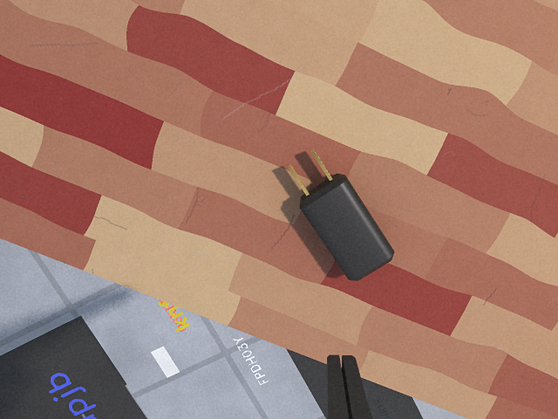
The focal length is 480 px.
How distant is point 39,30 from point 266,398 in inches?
8.45

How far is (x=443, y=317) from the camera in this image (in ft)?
0.816

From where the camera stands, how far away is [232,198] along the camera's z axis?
0.235 m

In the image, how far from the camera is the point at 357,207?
8.60 inches

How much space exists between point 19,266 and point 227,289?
4.21 inches

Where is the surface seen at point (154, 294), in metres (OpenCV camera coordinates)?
(-0.064, 0.044, 0.248)

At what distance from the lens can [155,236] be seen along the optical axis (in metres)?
0.241

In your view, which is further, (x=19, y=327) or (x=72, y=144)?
(x=19, y=327)

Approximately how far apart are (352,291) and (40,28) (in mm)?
192

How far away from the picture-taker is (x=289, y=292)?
24.7cm

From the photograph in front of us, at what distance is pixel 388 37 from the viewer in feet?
0.709

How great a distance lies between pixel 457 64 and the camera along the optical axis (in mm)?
218

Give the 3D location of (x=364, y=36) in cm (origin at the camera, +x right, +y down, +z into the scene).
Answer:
(3.9, -7.7, 21.6)

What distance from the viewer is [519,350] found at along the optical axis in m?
0.252

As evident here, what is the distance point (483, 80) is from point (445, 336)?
129 mm

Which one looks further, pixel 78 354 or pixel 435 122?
pixel 78 354
